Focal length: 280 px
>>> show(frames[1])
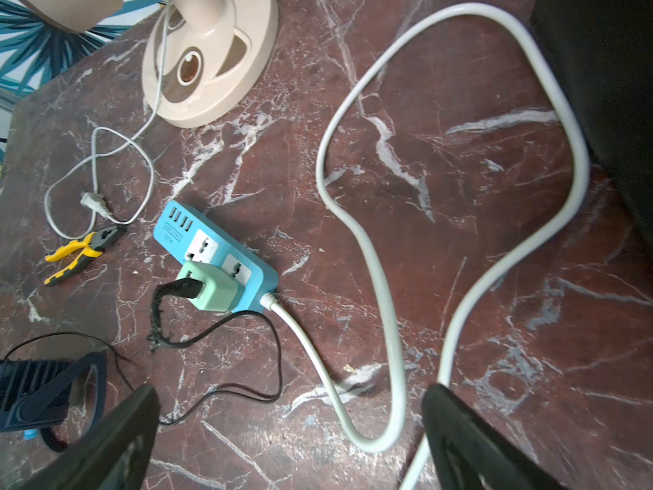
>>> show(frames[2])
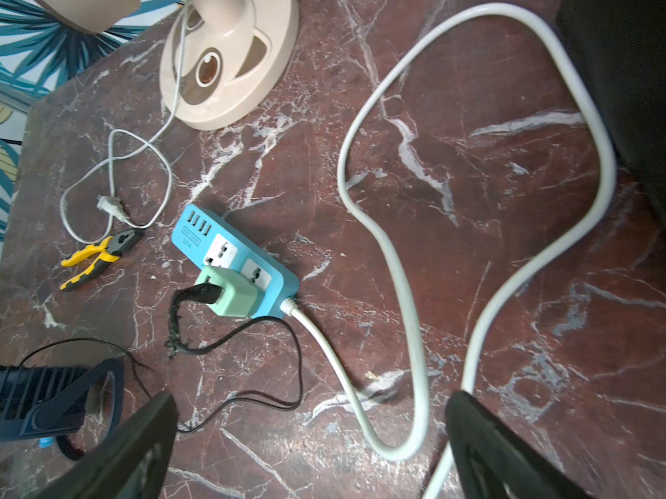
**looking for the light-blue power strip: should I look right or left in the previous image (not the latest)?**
left

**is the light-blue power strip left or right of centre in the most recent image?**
left

